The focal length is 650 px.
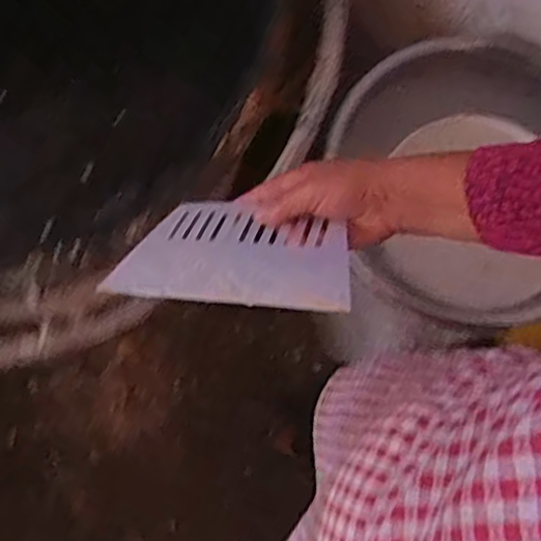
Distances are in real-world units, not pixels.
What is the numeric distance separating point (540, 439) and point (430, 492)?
3.57 inches

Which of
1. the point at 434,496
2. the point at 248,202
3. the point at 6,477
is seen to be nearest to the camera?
the point at 434,496

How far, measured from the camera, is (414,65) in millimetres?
660

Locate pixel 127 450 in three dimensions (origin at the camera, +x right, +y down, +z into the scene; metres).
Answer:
(-0.274, 0.345, 1.241)

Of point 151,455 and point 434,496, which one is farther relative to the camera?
point 151,455

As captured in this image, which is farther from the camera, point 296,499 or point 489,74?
point 296,499

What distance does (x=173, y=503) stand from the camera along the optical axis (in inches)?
48.60

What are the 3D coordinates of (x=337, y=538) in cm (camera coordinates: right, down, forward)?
(4.5, 18.2, 44.8)

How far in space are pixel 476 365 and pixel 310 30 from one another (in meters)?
0.399

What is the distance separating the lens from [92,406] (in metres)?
1.242

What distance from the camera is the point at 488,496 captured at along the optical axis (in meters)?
0.270

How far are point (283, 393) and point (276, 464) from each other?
0.139 meters

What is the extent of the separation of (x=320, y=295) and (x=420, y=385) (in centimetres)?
12.6

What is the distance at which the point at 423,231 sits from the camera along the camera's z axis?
49.5cm

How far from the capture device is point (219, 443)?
1.258 meters

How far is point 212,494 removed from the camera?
4.090 feet

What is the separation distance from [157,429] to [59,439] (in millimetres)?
183

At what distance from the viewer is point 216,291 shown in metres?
0.454

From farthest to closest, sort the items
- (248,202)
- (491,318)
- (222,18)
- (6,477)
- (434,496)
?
(6,477) → (222,18) → (491,318) → (248,202) → (434,496)

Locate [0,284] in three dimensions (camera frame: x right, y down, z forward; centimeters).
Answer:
(-23.9, 1.2, 56.5)

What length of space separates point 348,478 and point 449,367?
0.120 meters

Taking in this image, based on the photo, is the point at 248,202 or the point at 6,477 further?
the point at 6,477

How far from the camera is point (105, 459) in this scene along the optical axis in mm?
1226
